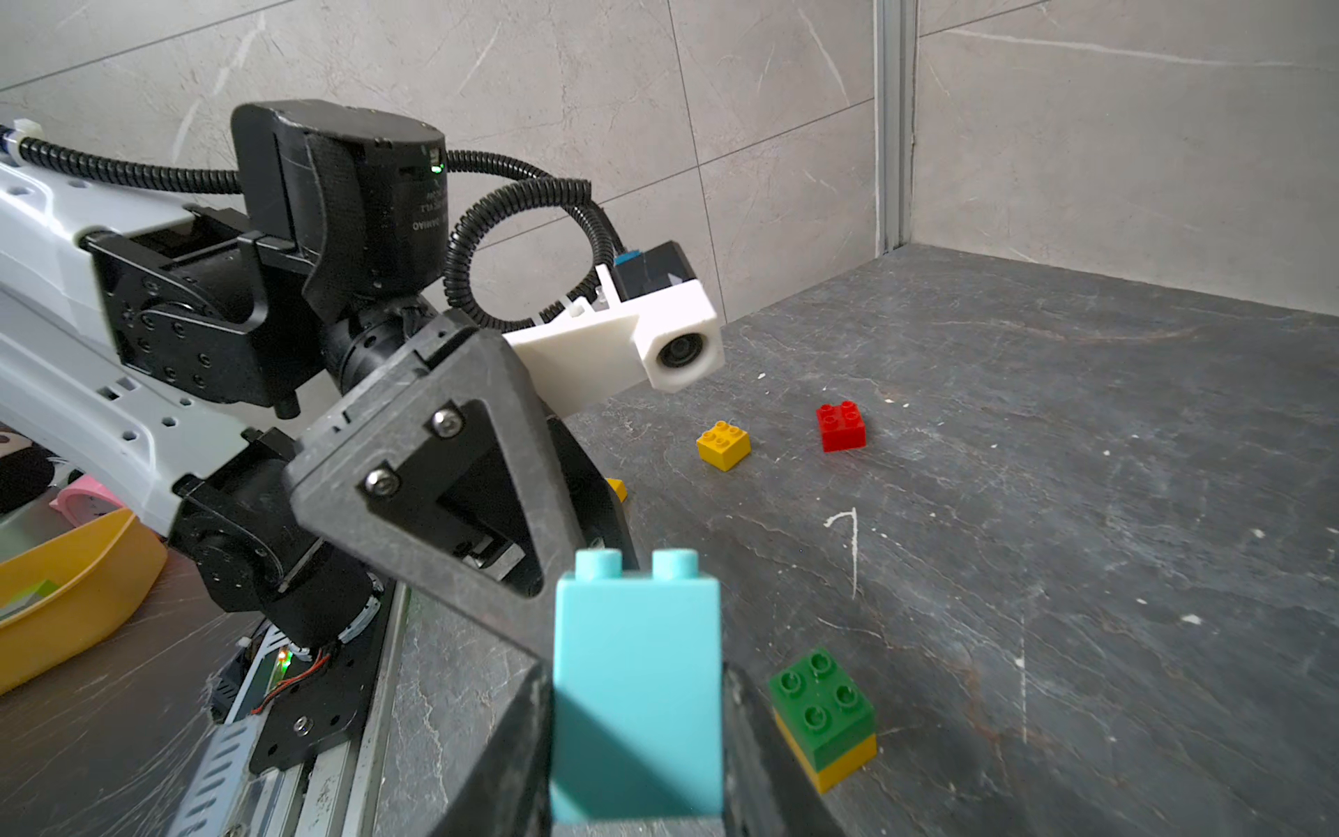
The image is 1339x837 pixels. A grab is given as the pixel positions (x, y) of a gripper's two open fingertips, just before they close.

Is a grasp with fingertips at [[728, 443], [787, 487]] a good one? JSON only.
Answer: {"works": false, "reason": "finger_hits_object"}

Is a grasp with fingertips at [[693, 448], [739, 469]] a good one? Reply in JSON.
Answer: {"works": true}

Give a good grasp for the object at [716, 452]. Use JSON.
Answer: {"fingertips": [[698, 433], [757, 467]]}

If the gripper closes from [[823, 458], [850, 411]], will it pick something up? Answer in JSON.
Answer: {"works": true}

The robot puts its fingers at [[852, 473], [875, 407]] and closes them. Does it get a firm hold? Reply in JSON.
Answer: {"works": false, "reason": "slips"}

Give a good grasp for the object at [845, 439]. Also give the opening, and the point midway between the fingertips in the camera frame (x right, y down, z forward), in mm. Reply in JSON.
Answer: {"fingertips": [[806, 437], [874, 428]], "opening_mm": 52, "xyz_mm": [159, 10, 382]}

